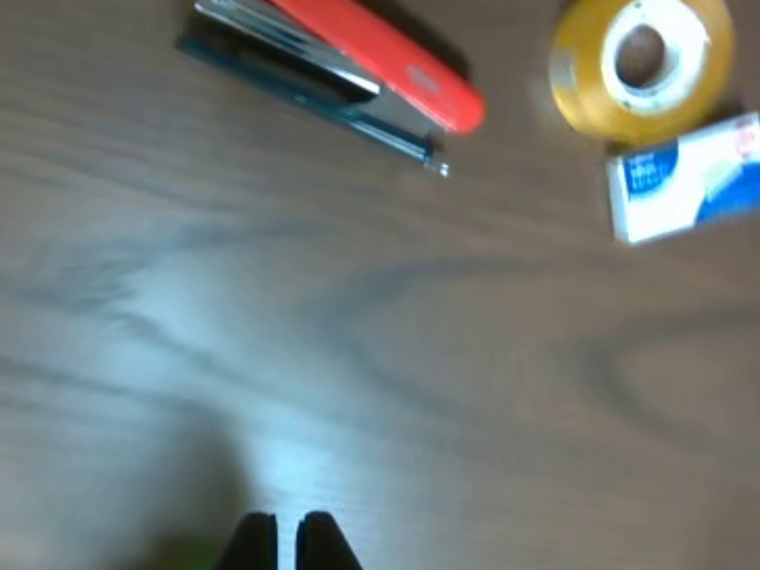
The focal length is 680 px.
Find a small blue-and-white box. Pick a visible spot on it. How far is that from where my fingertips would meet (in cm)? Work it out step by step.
Where the fingertips would meet: at (276, 547), depth ≈ 9.5 cm
Small blue-and-white box: at (687, 182), depth ≈ 23.9 cm
Ahead = object depth - fingertip depth = 23.9 - 9.5 = 14.4 cm
Right of the fingertips ≈ 14.4 cm
Down from the fingertips ≈ -7.8 cm
Total distance = √(ahead² + right² + down²) = √(14.4² + 14.4² + (-7.8)²) = 21.8 cm
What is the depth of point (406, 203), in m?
0.25
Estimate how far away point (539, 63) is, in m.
0.24
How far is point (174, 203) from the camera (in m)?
0.24
